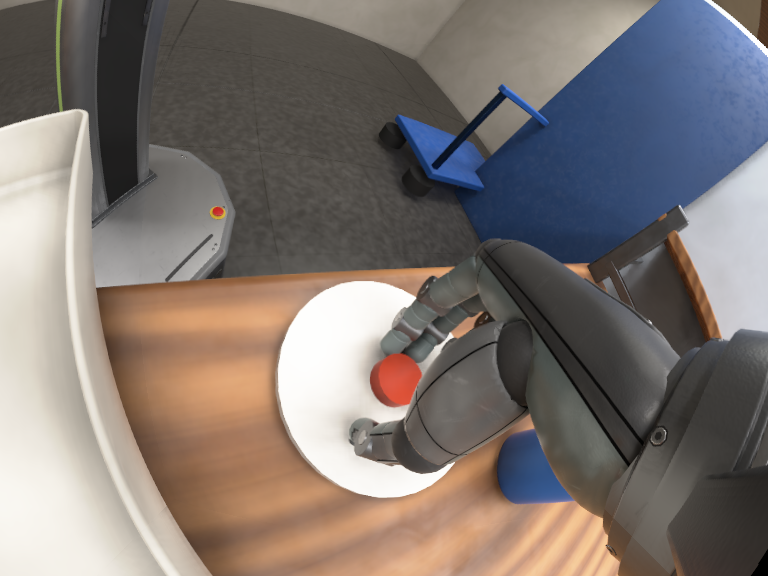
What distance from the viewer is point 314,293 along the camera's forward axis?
0.220 meters

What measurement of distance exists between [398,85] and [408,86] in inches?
8.28

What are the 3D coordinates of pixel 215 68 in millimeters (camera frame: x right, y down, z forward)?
(-1080, -1407, 1444)

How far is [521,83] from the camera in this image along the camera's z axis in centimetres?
263.7

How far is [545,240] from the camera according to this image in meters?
1.600

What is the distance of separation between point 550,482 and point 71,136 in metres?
0.444

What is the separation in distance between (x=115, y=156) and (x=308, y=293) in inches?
27.96

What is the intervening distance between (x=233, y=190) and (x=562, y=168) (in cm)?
166.9

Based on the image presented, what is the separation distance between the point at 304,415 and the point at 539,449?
180mm

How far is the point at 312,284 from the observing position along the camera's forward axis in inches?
8.78

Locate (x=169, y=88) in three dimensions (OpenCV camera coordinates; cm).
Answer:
(-118.1, -109.9, 117.9)

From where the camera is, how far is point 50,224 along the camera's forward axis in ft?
0.399

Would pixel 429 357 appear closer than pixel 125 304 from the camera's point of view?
No

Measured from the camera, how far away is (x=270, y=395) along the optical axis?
0.558ft

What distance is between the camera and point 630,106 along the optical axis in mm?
1058

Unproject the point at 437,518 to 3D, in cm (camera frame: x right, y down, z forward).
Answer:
(3.9, 16.8, 18.1)

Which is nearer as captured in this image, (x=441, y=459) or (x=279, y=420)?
(x=441, y=459)

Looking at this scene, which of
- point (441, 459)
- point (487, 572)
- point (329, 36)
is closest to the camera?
point (441, 459)

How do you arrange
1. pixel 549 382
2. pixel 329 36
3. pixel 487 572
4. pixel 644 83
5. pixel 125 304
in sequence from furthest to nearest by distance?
pixel 329 36
pixel 644 83
pixel 487 572
pixel 125 304
pixel 549 382

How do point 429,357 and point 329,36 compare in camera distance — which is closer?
point 429,357

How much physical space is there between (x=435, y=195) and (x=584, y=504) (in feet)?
6.643

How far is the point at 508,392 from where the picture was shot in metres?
0.081

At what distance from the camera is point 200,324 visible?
0.166 meters
